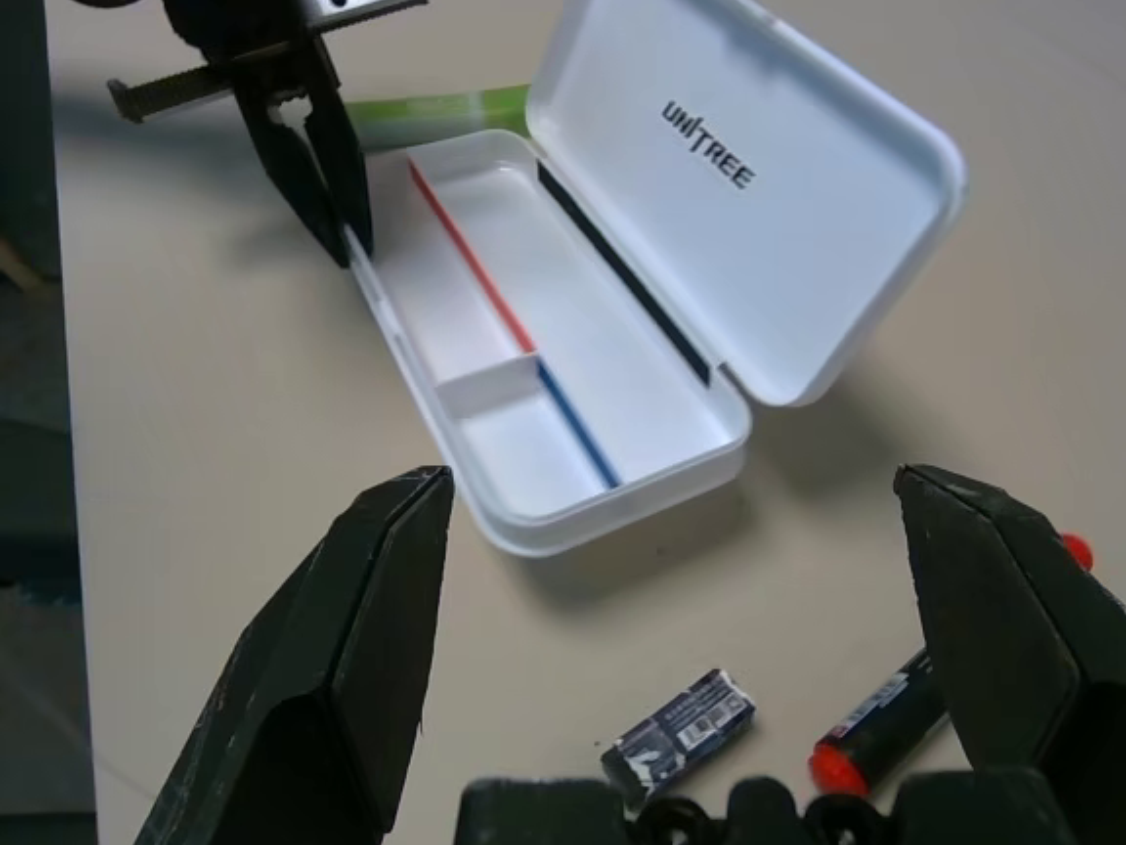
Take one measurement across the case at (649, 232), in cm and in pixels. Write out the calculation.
Real span ≈ 17.1 cm
Edges: (428, 425), (843, 65)
Span in the image = sqrt((843 - 428)^2 + (425 - 65)^2) = 549 px
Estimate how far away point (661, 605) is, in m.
0.245
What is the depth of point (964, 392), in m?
0.307
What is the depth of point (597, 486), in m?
0.265
